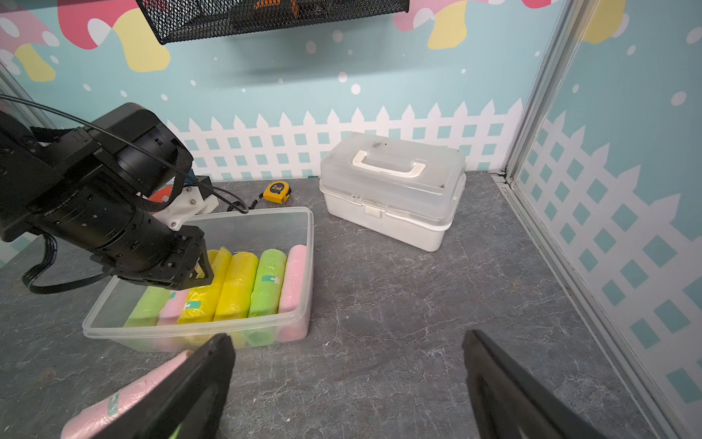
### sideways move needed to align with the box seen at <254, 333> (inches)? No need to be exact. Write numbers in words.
left: five inches

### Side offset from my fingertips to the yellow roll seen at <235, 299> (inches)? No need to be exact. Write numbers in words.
left: seven inches

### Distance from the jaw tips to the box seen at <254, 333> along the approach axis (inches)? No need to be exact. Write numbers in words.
seven inches

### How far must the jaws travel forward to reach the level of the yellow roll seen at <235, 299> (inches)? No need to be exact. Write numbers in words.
eight inches

